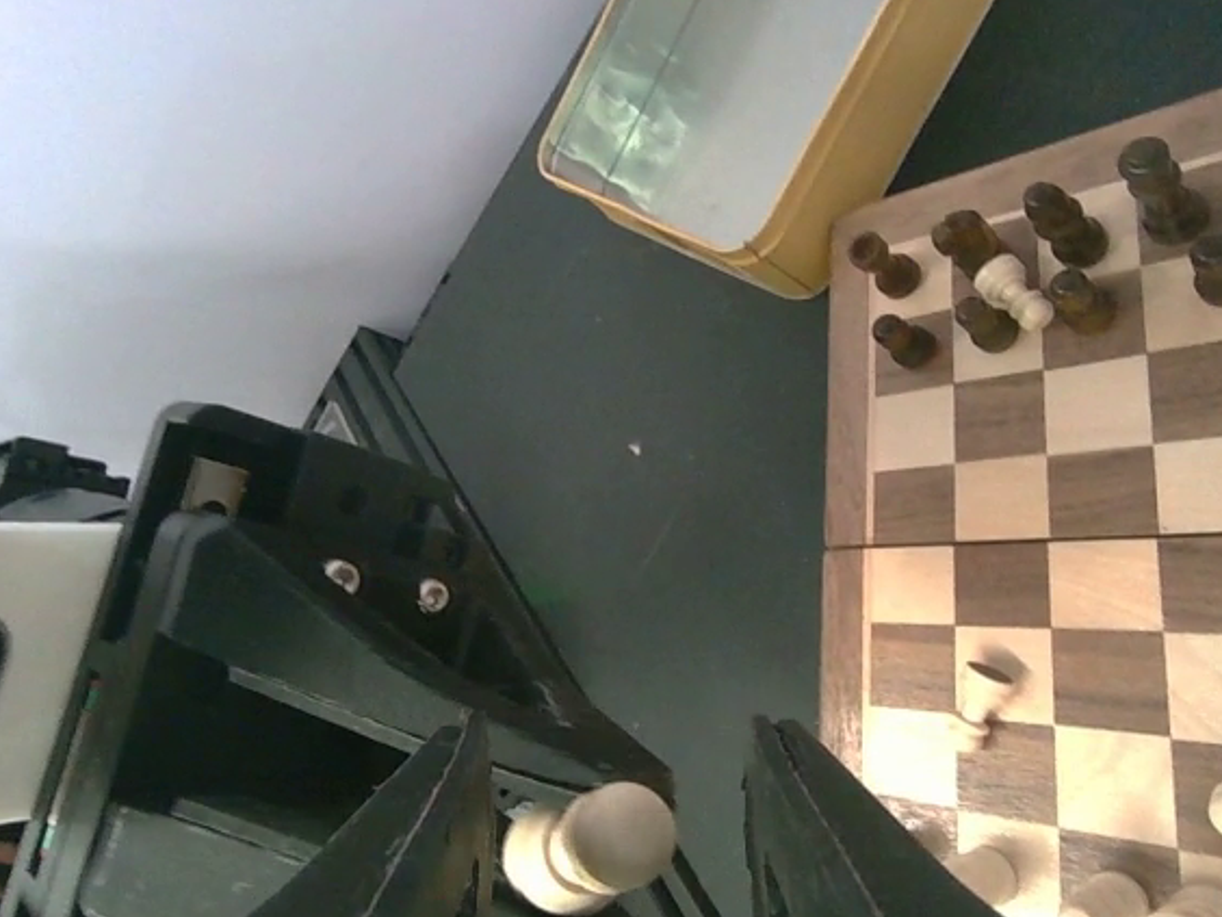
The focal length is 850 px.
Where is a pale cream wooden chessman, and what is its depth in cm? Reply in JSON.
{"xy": [570, 857], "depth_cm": 9.7}
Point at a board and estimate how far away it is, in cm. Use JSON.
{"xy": [1062, 508], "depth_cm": 27.2}
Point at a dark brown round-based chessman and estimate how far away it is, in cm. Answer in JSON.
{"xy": [893, 269], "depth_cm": 32.0}
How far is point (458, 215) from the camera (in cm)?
68.0
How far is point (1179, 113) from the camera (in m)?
0.273
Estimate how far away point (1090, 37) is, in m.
0.323
